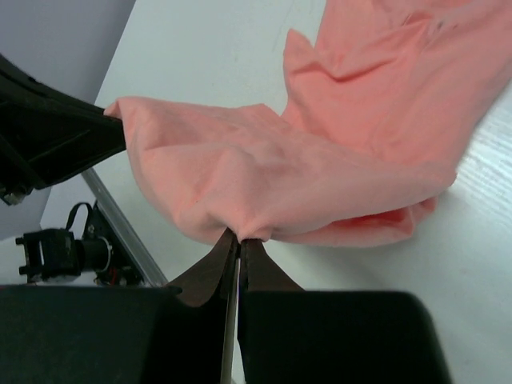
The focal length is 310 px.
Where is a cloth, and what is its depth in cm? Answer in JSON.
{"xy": [398, 79], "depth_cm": 30.3}
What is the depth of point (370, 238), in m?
0.240
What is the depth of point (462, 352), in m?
0.273
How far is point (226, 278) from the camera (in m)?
0.087
